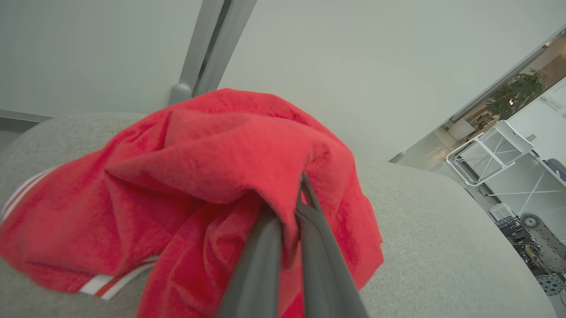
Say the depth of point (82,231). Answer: 103 mm
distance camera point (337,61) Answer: 535 mm
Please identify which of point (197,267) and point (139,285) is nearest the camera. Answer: point (197,267)
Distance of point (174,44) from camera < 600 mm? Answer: yep
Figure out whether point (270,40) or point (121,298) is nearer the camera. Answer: point (121,298)
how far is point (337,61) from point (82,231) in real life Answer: 563 mm
